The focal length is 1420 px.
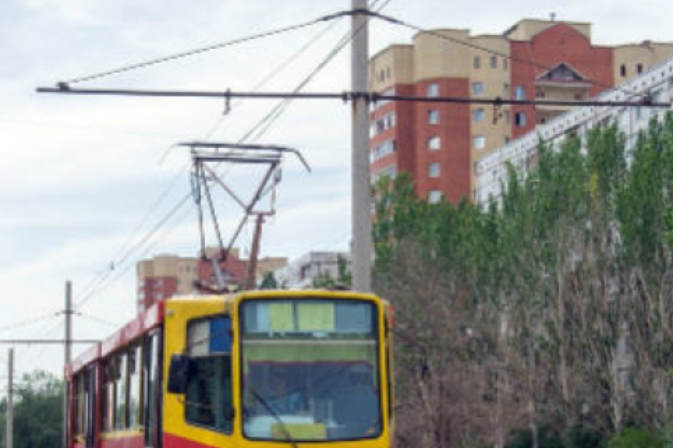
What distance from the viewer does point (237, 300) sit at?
46.9 ft

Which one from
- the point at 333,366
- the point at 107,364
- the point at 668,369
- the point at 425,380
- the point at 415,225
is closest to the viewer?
the point at 333,366

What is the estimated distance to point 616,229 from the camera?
62.4 meters

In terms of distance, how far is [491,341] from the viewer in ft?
216

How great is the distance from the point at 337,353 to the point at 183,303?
1748mm

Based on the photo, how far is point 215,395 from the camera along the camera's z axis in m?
14.2

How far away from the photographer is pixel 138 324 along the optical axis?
54.4ft

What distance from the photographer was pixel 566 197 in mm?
64701

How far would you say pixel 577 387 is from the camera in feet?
208

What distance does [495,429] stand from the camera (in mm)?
42216

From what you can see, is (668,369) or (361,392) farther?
(668,369)

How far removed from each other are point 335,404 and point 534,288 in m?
52.2

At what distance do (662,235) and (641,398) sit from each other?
24.3 ft

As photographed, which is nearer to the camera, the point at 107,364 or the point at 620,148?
the point at 107,364

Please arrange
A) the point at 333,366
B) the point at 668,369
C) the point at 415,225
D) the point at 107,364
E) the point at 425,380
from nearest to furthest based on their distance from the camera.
the point at 333,366 → the point at 107,364 → the point at 425,380 → the point at 668,369 → the point at 415,225

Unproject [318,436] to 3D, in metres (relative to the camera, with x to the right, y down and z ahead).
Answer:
(-0.18, 2.11, 14.04)

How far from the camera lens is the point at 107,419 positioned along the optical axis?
739 inches

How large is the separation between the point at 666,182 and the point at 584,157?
8.90 meters

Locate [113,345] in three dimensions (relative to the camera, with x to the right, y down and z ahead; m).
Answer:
(-2.89, 1.57, 18.33)

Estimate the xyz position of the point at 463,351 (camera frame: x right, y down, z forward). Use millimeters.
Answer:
(3515, 3514, 39212)

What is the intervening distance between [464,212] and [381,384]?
2210 inches

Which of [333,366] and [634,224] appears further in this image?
[634,224]

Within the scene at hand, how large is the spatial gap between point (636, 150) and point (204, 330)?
48.3 m
